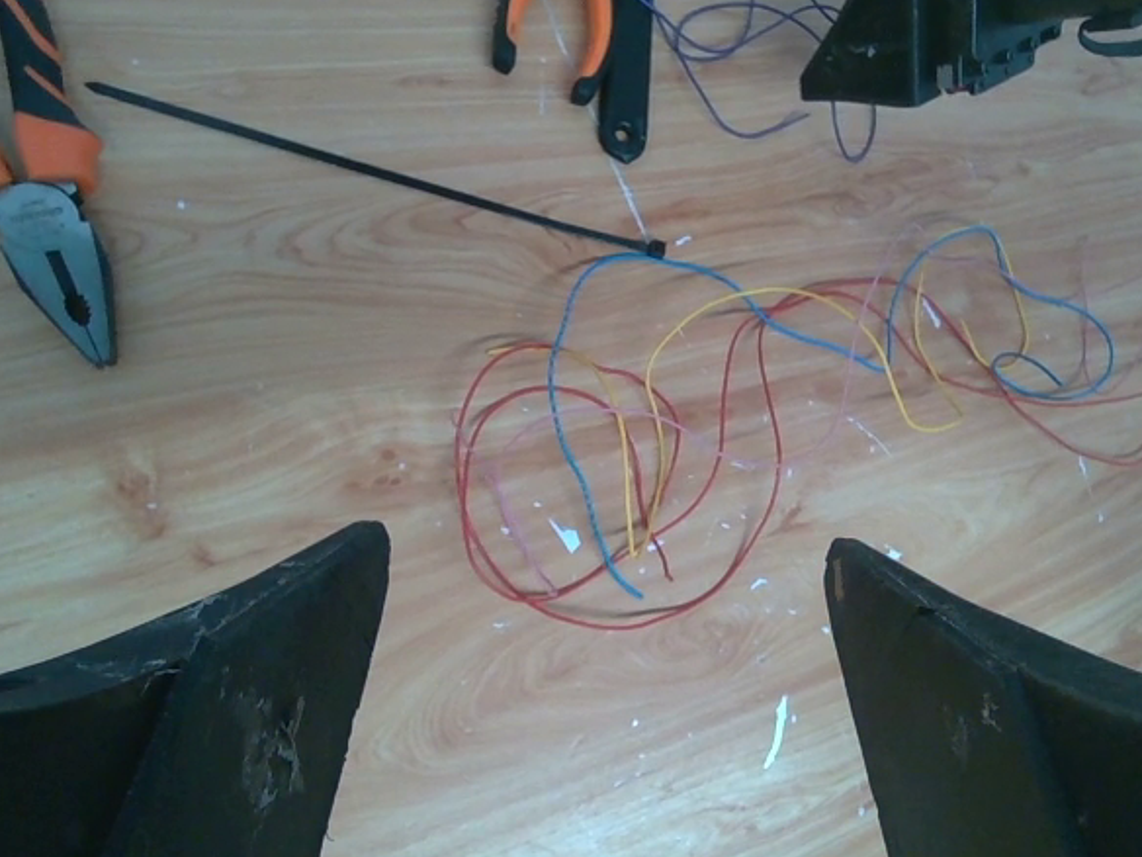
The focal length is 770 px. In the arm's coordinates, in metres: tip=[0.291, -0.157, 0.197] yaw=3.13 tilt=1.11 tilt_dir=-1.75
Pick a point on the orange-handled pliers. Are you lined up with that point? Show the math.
Orange-handled pliers: pixel (53, 249)
Where the gripper would land, going straight down: (461, 579)
Gap right in the image: about -0.156 m
Gap up in the image: about 0.109 m
Image right, in the arm's axes = (cos(yaw), sin(yaw)) = (cos(3.13), sin(3.13)) = (-1.000, 0.012)
Image up, in the arm's axes = (-sin(yaw), cos(yaw)) = (-0.012, -1.000)
Move = gap right * image right + gap up * image up = -0.156 * (-1.000, 0.012) + 0.109 * (-0.012, -1.000) = (0.155, -0.111) m
Goal = tip + move = (0.291, -0.157) + (0.155, -0.111) = (0.446, -0.268) m
Distance to move = sqrt(0.155^2 + (-0.111)^2) = 0.191 m
Lined up (within 0.02 m)? 0.191 >= 0.02, so no
